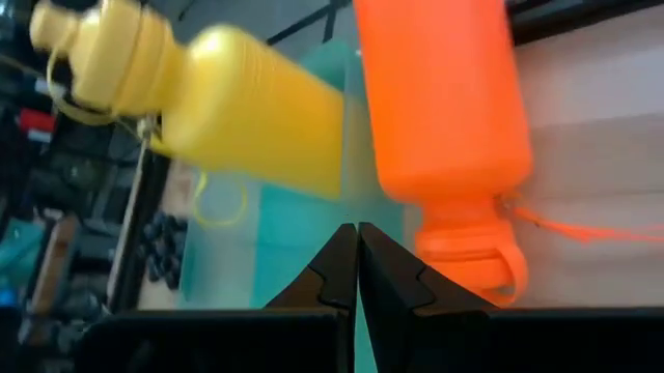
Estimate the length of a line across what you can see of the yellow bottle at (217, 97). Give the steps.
Real span: about 12.8 cm
Endpoints: (68, 59), (340, 129)
Apparent span = sqrt((340 - 68)^2 + (129 - 59)^2) = 281 px
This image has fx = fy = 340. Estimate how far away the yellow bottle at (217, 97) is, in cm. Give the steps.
Distance from the camera = focal length * real span / apparent span = 340 * 12.8 / 281 = 15.5 cm
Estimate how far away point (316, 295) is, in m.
0.06
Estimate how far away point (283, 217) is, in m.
0.32
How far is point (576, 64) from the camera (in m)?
0.18
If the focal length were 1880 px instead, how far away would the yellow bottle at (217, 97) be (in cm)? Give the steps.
Distance from the camera = focal length * real span / apparent span = 1880 * 12.8 / 281 = 85.6 cm
